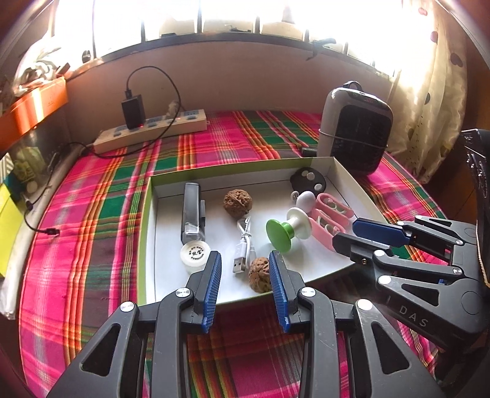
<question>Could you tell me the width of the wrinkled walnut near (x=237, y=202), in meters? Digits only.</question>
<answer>0.028</answer>
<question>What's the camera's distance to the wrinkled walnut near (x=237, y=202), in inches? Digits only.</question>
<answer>7.3</answer>
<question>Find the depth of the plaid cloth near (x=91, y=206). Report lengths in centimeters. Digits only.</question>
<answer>20.0</answer>
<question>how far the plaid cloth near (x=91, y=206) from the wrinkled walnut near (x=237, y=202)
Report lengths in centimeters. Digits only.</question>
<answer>20.9</answer>
